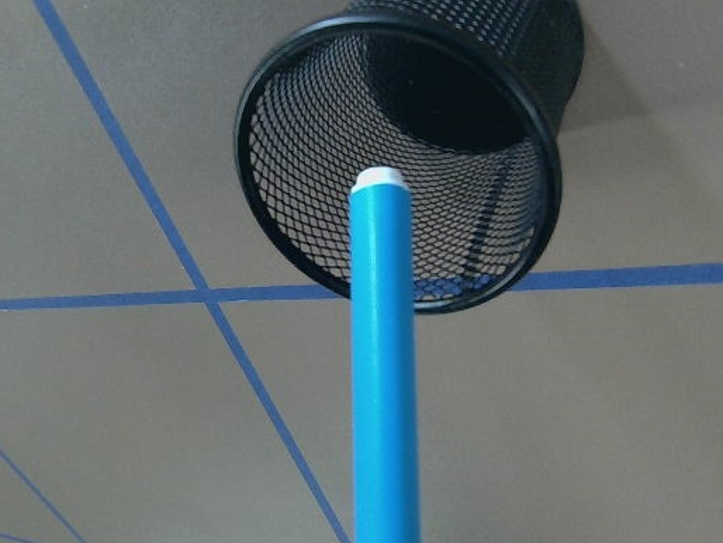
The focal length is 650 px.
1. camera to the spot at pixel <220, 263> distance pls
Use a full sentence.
The z-distance from the camera to the spot at pixel <220, 263> is 36.7 centimeters.
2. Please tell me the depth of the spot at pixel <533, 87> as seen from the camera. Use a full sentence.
From the viewpoint of this photo, the spot at pixel <533, 87> is 16.8 centimeters away.
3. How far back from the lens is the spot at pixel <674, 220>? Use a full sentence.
In camera coordinates, the spot at pixel <674, 220> has a depth of 25.9 centimeters.
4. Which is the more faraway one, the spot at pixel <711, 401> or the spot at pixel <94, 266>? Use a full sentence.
Of the spot at pixel <711, 401> and the spot at pixel <94, 266>, the one sitting further away is the spot at pixel <94, 266>.
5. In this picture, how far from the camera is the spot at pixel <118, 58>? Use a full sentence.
As far as I can tell, the spot at pixel <118, 58> is 30.2 centimeters from the camera.
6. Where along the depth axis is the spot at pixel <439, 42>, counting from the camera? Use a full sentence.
The estimated depth of the spot at pixel <439, 42> from the camera is 14.9 centimeters.
